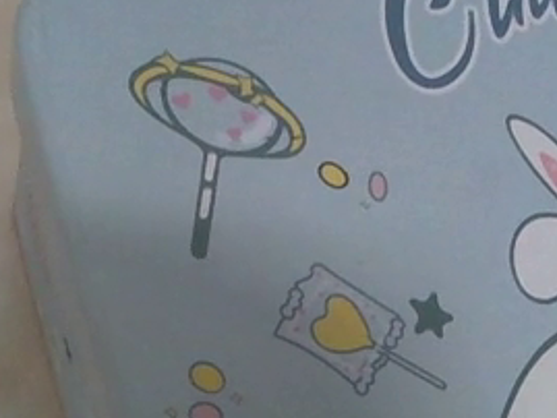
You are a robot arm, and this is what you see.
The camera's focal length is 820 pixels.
| camera-to-point <1, 32> distance (centimetres) | 18 |
| sensor-to-point <232, 317> distance (centimetres) | 9 |
| camera-to-point <148, 416> distance (centimetres) | 9 |
| point <228, 272> depth value (centimetres) | 10 |
| 3D dist point <228, 272> to point <274, 17> (centimetres) | 4 |
| point <440, 272> range from camera (centimetres) | 11 |
